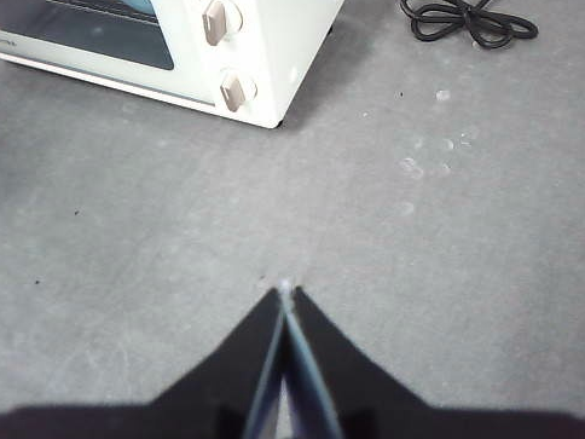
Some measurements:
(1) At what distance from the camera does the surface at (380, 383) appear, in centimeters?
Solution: It's roughly 8.7 centimeters from the lens.
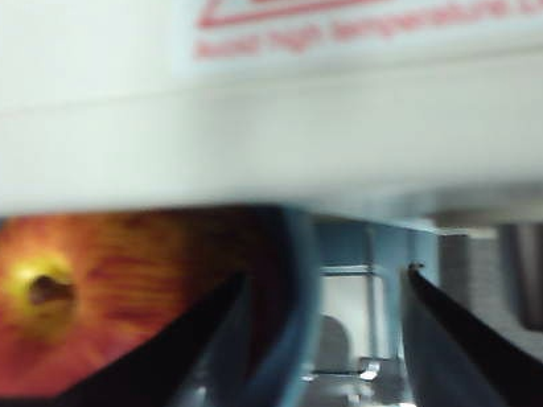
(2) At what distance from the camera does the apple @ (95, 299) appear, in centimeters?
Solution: It's roughly 12.5 centimeters from the lens.
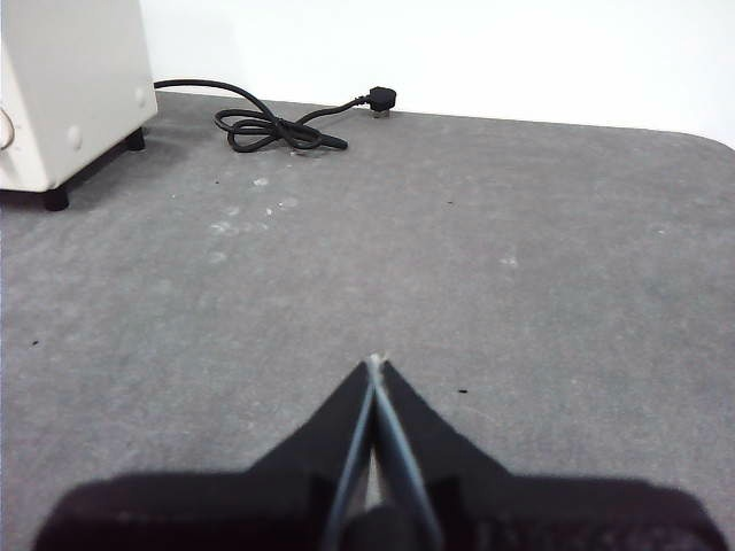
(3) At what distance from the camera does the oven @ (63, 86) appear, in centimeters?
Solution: It's roughly 40.1 centimeters from the lens.
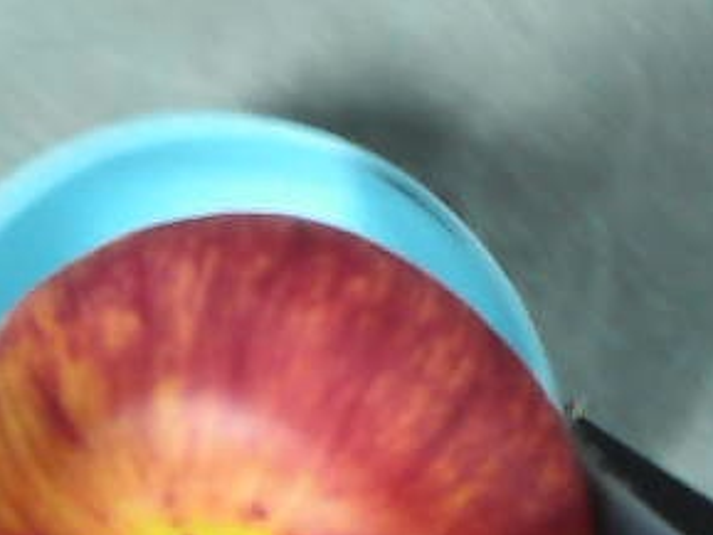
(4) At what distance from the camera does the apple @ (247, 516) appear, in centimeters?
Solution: It's roughly 9.6 centimeters from the lens.
